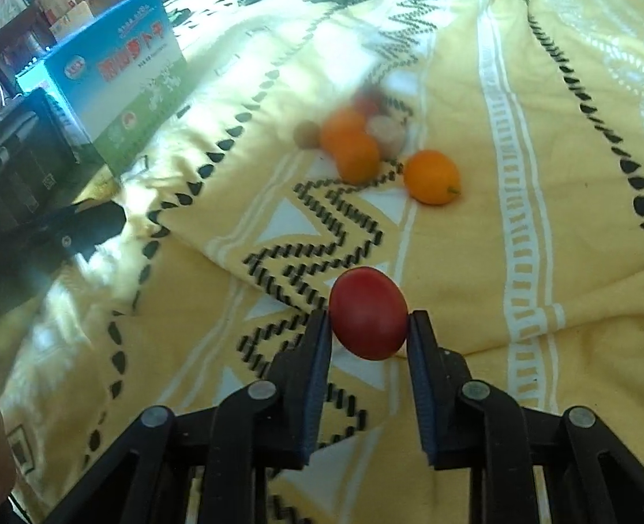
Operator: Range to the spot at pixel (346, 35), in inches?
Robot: about 13.6 in
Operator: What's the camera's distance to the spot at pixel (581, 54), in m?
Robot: about 0.254 m
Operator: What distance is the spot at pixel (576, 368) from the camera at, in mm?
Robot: about 126 mm
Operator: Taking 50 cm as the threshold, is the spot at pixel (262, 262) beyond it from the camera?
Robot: no
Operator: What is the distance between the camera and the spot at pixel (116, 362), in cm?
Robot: about 18.4 cm
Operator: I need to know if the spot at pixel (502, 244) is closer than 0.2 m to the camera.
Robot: yes
